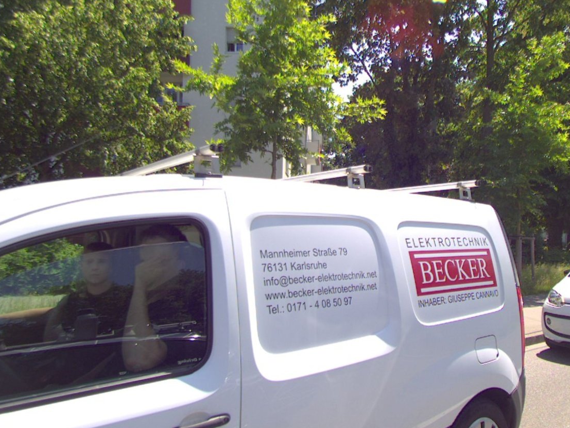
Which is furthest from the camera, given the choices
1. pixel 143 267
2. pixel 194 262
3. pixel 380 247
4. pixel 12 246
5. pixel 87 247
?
pixel 380 247

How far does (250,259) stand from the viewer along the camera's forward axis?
200cm

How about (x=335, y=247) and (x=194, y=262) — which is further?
(x=335, y=247)

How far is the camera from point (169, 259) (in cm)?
201

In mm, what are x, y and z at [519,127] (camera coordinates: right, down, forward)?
(5962, -2104, 12595)

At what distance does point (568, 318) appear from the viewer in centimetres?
621

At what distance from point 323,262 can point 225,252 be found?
0.50 meters

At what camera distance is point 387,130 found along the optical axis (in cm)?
1613

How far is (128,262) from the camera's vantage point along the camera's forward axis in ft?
5.85

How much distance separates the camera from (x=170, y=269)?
81.5 inches

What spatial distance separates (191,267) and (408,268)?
111 centimetres

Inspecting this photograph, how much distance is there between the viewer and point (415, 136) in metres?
15.8

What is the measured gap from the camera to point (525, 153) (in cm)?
1287

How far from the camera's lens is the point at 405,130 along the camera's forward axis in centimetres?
1620

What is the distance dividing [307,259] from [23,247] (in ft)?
3.47

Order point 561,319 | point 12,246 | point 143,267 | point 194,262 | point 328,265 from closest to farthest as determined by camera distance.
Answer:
point 12,246 < point 143,267 < point 194,262 < point 328,265 < point 561,319

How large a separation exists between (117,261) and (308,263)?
0.78 m

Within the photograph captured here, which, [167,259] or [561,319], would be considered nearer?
[167,259]

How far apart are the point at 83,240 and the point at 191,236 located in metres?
0.43

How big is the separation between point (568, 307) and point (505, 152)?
7.21 meters

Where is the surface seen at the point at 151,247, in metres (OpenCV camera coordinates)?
(-0.53, 0.13, 2.09)

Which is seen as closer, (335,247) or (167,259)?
(167,259)

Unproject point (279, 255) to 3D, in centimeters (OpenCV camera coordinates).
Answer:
(-2, 17, 213)
